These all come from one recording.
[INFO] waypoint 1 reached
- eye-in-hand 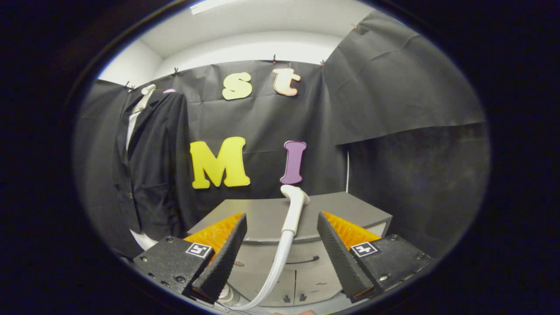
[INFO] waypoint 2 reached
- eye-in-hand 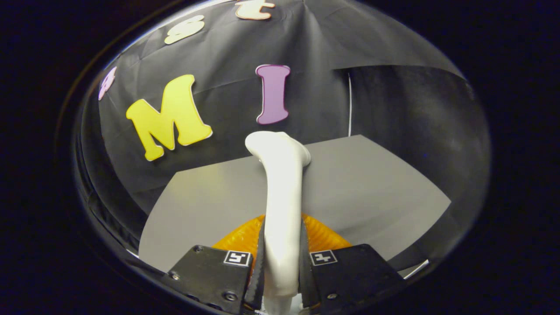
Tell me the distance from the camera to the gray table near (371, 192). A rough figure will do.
16cm
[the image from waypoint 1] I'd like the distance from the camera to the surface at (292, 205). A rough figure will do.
34cm
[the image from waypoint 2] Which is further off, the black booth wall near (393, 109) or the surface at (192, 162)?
the surface at (192, 162)
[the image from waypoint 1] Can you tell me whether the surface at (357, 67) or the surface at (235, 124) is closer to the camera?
the surface at (357, 67)
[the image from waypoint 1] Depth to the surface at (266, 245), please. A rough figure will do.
25cm
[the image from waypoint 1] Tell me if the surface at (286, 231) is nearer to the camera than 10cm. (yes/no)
no
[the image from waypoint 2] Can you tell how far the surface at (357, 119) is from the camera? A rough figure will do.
52cm
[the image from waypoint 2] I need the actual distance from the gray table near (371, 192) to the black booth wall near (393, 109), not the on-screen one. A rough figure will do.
37cm
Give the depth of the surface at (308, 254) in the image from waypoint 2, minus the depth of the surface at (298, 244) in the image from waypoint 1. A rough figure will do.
-19cm
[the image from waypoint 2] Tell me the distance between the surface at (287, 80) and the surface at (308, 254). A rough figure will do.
62cm
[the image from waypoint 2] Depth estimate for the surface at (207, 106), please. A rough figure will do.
44cm
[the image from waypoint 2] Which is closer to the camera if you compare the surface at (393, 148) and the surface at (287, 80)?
the surface at (393, 148)
